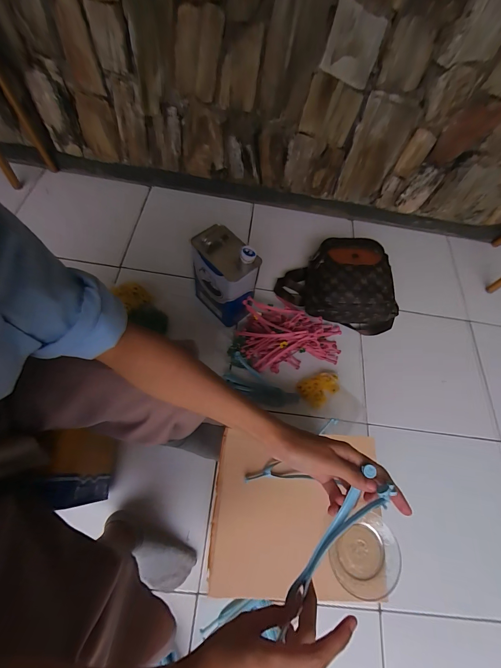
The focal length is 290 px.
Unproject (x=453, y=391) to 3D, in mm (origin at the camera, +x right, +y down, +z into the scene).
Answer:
(599, 168, 860)

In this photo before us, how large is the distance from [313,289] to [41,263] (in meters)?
0.738

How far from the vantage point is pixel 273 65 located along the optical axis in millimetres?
784

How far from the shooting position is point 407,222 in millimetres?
1094

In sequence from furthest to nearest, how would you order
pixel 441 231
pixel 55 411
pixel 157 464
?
pixel 441 231
pixel 157 464
pixel 55 411

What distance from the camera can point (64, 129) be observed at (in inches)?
36.53

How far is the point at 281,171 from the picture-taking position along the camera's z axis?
0.992m

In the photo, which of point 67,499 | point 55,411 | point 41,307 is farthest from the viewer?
point 67,499

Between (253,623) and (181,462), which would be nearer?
(253,623)

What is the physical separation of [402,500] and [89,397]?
385mm

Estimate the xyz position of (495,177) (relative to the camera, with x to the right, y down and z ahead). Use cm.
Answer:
(79.0, -50.3, 93.8)

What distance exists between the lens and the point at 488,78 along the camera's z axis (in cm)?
72.9

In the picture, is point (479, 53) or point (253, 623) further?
point (479, 53)

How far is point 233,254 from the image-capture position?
730 millimetres

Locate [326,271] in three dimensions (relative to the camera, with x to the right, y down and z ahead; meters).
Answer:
(0.224, -0.186, 0.861)

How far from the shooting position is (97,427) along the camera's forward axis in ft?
1.454

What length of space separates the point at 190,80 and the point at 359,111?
49.5cm

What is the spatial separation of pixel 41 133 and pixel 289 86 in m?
0.794

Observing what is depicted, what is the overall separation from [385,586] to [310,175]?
3.550 ft

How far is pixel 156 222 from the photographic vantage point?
1.167 meters

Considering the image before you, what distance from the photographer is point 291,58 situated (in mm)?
735

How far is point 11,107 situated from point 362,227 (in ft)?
3.956

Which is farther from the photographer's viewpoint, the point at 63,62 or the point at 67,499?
the point at 63,62
